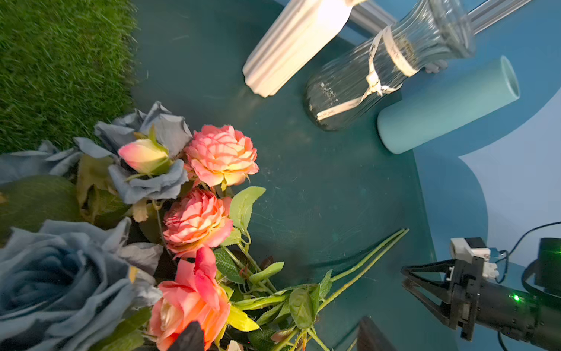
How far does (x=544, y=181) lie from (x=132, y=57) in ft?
2.30

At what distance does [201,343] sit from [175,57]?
29.9 centimetres

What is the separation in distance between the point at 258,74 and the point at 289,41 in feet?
0.22

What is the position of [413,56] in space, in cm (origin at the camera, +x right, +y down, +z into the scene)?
(15.9, -13.2, 30.1)

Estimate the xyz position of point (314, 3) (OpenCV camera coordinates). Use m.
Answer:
(0.033, -0.153, 0.243)

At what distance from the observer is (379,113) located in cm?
52.4

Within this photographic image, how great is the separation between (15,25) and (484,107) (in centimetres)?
57.6

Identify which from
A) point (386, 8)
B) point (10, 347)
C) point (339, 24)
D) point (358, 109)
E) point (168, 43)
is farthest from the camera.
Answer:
point (386, 8)

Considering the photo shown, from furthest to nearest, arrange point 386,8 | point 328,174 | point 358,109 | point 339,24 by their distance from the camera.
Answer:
1. point 386,8
2. point 328,174
3. point 358,109
4. point 339,24

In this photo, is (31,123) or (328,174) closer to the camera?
(31,123)

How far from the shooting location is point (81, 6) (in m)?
0.24

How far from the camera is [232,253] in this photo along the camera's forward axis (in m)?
0.26

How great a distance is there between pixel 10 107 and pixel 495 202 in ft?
2.46

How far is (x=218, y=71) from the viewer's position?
1.079 ft

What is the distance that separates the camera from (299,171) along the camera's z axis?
373 millimetres

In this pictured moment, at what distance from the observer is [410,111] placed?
47.4 centimetres

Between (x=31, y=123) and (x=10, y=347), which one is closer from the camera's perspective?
(x=10, y=347)

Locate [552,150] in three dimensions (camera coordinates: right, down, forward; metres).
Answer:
(0.506, -0.044, 0.467)

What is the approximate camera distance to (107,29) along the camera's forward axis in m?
0.25

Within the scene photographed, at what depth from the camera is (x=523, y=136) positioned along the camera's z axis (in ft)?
1.63

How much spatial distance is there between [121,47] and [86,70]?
4.1cm

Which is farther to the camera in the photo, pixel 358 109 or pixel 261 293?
pixel 358 109

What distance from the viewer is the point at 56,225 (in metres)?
0.14
